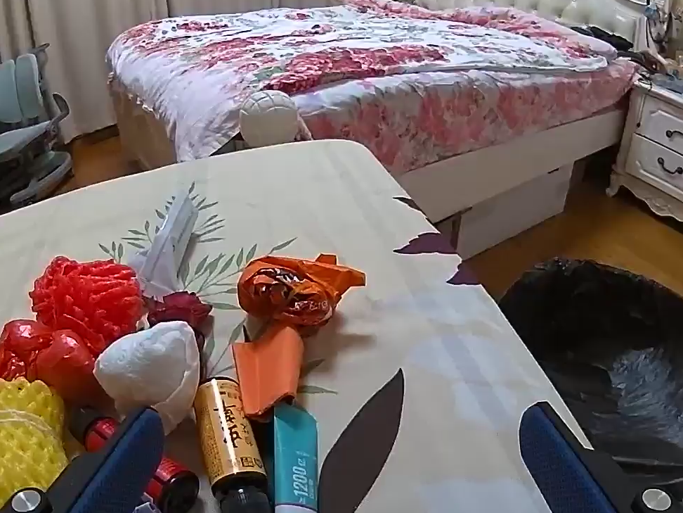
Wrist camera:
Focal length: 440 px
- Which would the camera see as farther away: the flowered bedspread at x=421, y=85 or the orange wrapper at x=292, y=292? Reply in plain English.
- Of the flowered bedspread at x=421, y=85 and the orange wrapper at x=292, y=292, the one sitting further away is the flowered bedspread.
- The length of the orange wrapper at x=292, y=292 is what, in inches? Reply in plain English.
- The length of the orange wrapper at x=292, y=292 is about 2.2 in.
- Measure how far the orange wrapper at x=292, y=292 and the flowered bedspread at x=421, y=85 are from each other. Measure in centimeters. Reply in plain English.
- The segment joining the orange wrapper at x=292, y=292 and the flowered bedspread at x=421, y=85 has a length of 72.9 cm.
